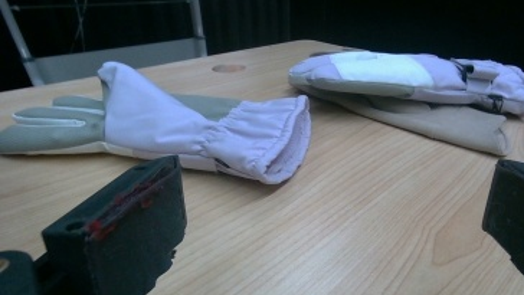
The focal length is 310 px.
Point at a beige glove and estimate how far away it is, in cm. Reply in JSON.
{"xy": [439, 121], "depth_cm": 30.3}
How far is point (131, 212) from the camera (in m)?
0.068
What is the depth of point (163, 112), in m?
0.237
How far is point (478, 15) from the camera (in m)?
0.552
